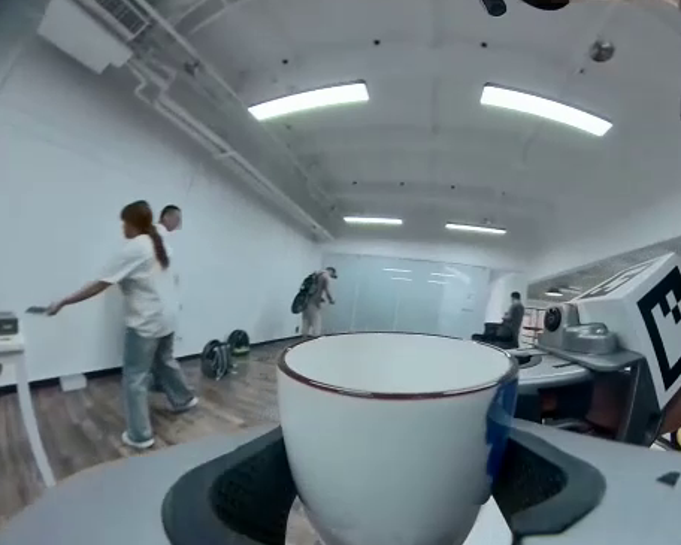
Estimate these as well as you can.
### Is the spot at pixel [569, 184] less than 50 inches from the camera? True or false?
False.

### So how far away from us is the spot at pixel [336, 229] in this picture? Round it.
It's roughly 621 centimetres from the lens.

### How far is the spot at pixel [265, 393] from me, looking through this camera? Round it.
Somewhere near 220 centimetres.

